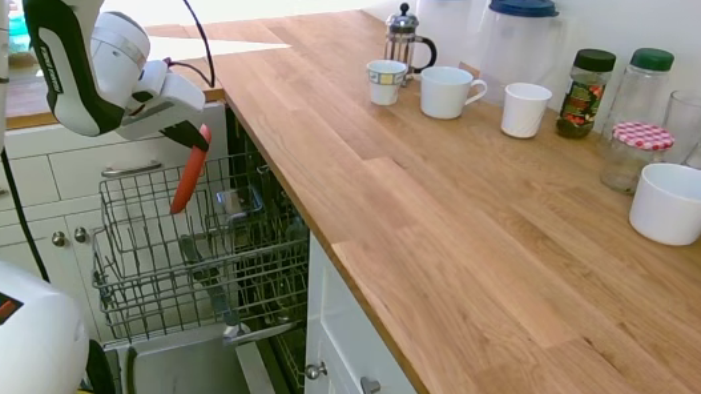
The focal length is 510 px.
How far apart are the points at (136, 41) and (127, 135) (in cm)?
26.9
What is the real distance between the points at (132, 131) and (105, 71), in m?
0.256
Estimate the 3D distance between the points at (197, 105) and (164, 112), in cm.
6.4
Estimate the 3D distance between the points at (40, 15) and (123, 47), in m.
0.175
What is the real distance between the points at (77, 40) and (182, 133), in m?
0.379
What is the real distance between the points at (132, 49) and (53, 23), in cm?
18.0
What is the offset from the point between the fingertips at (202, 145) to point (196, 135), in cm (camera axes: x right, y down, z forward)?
-0.8, -1.7, -2.9
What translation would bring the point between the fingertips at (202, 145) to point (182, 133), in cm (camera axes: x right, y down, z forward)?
-2.8, -1.7, -5.2
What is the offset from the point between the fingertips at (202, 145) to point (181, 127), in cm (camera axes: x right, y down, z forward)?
-2.7, -2.7, -6.8
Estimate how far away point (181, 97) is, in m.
0.824
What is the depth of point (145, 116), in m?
0.887
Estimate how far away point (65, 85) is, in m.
0.627
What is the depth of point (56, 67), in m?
0.599
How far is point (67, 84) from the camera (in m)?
0.624
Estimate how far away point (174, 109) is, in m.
0.855
